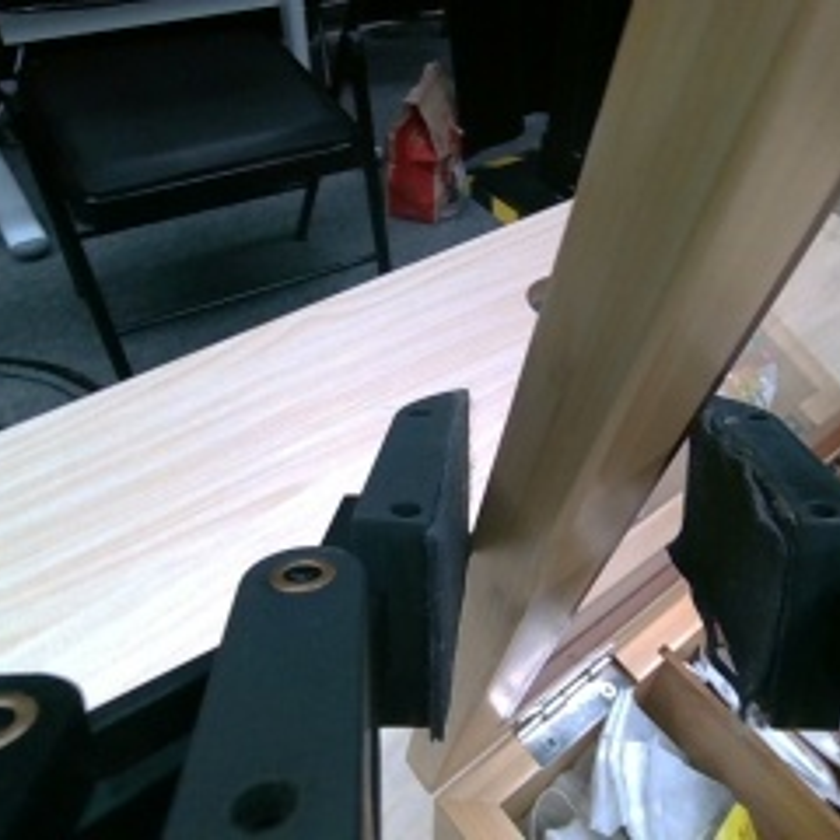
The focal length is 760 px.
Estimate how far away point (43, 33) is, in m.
1.56
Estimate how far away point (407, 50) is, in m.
2.26
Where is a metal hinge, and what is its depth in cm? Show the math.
Location: (572, 708)
Opposite edges: (525, 748), (619, 669)
Apparent span = √((619 − 525)² + (748 − 669)²) = 123 px
Actual span ≈ 3.7 cm
Depth = focal length × actual span ÷ apparent span = 760 × 3.7 ÷ 123 = 22.9 cm
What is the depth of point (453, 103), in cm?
154.0
